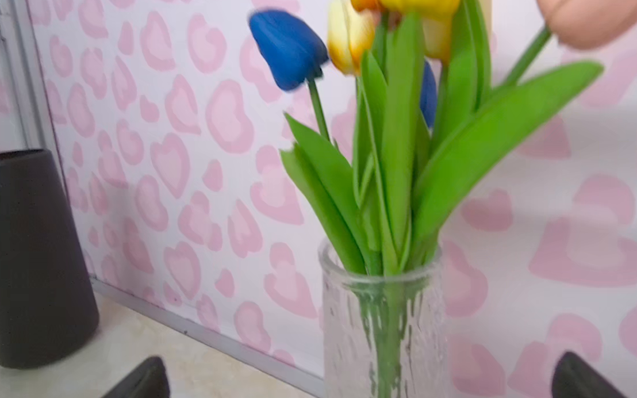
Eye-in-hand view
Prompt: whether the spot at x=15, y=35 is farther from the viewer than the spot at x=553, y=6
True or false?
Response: true

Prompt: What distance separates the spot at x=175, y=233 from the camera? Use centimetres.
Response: About 52.4 cm.

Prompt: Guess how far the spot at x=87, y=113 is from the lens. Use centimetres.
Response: I'd estimate 57.4 cm.

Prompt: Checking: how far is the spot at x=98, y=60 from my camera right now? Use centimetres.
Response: Around 52.4 cm.

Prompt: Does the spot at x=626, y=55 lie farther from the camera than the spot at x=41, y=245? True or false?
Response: false

